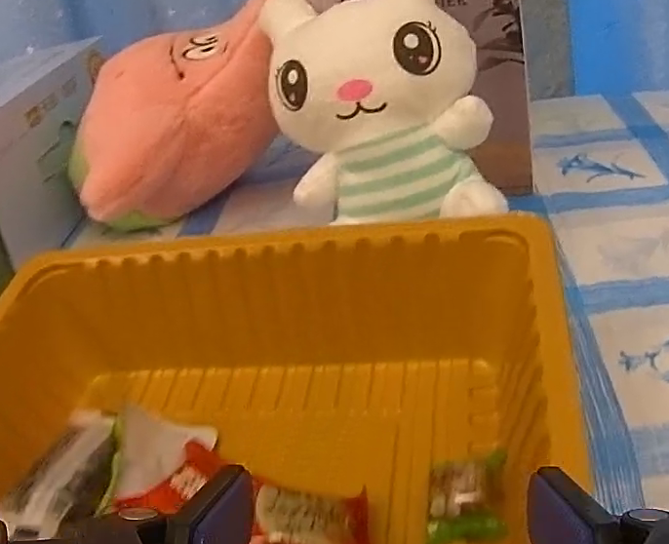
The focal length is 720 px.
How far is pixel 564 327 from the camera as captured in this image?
10.43 inches

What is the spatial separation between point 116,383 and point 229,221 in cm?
18.9

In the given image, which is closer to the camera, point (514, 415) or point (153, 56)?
point (514, 415)

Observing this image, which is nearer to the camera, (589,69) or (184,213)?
(184,213)

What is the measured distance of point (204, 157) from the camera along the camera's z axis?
1.678 ft

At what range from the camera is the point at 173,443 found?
1.084 ft

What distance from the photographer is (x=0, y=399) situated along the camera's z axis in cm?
32.8

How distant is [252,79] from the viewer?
493mm

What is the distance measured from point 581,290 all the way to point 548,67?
0.342 m

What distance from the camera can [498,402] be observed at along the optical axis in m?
0.320

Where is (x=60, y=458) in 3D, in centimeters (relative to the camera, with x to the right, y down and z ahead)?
(-12.5, 8.3, 30.6)

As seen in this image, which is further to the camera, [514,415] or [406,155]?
[406,155]

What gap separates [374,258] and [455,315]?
0.154 ft

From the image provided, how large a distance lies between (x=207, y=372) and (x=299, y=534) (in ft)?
0.488

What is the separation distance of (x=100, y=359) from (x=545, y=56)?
48.8 cm

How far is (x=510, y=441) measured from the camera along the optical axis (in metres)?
0.285

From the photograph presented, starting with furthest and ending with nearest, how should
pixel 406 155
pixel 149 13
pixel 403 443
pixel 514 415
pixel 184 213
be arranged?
pixel 149 13 → pixel 184 213 → pixel 406 155 → pixel 403 443 → pixel 514 415

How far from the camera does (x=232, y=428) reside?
0.345 m

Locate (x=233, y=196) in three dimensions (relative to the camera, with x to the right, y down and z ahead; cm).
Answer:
(-8.1, -6.0, 57.8)

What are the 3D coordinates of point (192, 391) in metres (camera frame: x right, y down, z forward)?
(-0.074, 0.062, 0.372)

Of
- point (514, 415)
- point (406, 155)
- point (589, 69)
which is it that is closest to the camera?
point (514, 415)

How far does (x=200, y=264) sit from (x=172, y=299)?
0.089ft

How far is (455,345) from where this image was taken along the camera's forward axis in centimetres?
34.9
